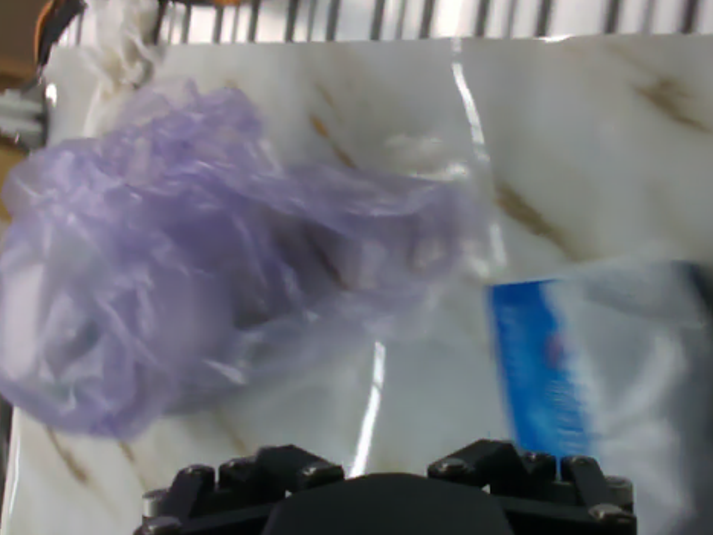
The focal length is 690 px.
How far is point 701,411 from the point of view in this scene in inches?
11.47

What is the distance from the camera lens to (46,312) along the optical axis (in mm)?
424

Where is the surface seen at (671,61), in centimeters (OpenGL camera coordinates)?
(15.9, 10.4, -34.0)

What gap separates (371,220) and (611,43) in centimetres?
16.2

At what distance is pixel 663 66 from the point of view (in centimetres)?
34.2

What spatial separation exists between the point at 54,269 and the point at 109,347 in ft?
0.178

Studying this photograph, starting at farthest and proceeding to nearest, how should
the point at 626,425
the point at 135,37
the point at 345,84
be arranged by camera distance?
the point at 135,37 → the point at 345,84 → the point at 626,425

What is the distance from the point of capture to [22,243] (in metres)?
0.433

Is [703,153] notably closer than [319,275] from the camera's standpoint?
Yes

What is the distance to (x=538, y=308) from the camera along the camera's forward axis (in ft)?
1.090

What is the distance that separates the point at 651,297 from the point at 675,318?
1.3 centimetres

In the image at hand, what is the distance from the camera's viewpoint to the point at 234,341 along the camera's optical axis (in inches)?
15.69

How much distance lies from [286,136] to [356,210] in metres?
0.130

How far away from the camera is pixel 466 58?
1.353ft

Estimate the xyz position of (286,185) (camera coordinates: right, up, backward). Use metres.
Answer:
(-0.038, 0.045, -0.381)

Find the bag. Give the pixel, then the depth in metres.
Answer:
[194, 252], 0.400 metres

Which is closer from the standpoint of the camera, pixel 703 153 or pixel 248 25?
pixel 703 153

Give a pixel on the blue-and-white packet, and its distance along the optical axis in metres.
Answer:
(599, 379), 0.302 metres

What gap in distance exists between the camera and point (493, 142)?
1.313 ft
